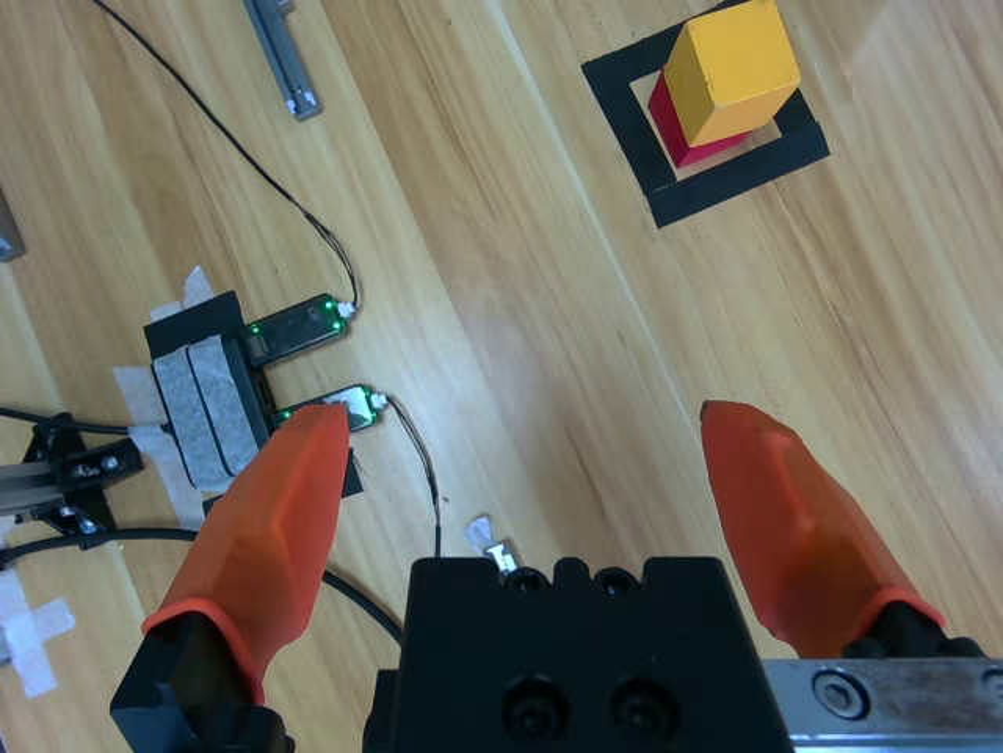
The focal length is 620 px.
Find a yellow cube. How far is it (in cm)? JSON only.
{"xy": [732, 74], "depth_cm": 25.6}
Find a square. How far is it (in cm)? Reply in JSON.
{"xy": [674, 200], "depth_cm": 33.4}
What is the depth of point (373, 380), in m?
0.337
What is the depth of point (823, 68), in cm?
33.3
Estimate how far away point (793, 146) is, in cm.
33.2
